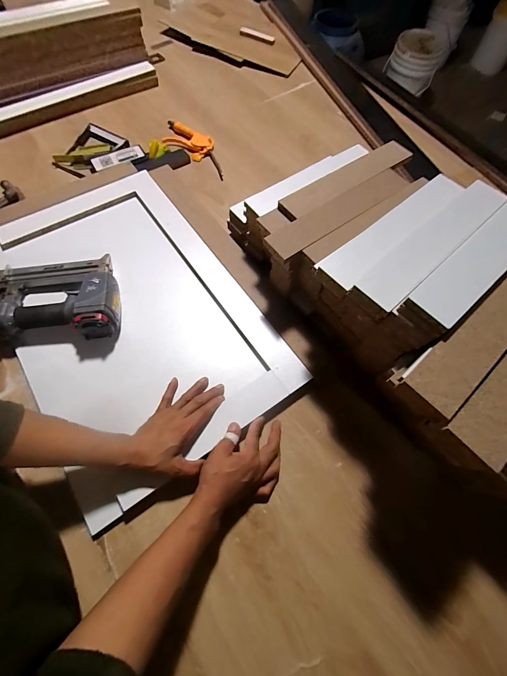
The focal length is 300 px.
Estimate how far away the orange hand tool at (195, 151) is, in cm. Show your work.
Edge pixels: (162, 139), (223, 178)
Physical size across the line of sight ≈ 18.0 cm
Apparent size = √((223 - 162)² + (178 - 139)²) = 72 px
Distance from the camera = focal length × physical size / apparent size = 300 × 18.0 / 72 = 75.0 cm
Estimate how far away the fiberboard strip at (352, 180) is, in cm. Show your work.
Edge pixels: (281, 213), (404, 148)
Physical size across the line of sight ≈ 24.1 cm
Apparent size = √((404 - 281)² + (213 - 148)²) = 139 px
Distance from the camera = focal length × physical size / apparent size = 300 × 24.1 / 139 = 52.0 cm
